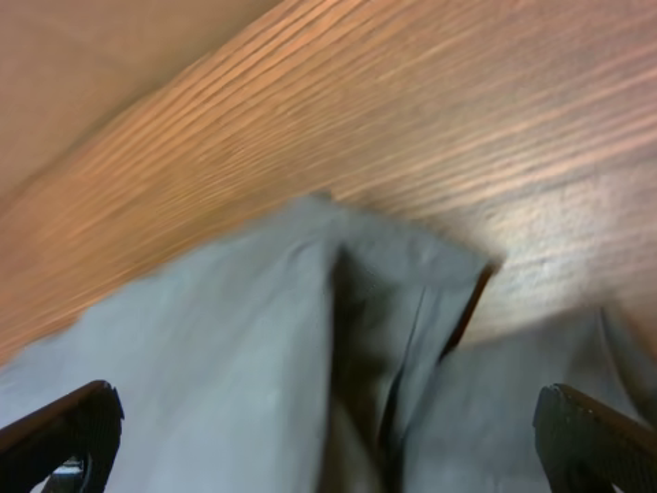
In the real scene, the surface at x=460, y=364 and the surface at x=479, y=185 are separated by 3.4 in, point to point.
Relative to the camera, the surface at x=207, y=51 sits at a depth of 12.1 in.
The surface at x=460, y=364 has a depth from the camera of 6.9 in.
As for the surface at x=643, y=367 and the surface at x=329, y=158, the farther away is the surface at x=329, y=158.
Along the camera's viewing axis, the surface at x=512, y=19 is 8.3 in out.
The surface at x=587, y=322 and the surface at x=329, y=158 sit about 6.1 in from each other.
